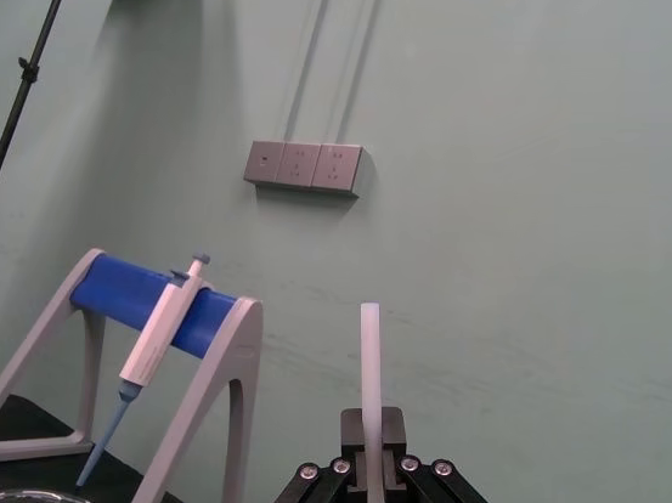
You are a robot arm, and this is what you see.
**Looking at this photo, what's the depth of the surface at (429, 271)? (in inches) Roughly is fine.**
approx. 31 in

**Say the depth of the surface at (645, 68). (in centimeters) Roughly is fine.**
approx. 68 cm

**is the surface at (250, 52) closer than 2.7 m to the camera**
yes

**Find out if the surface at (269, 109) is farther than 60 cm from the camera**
yes

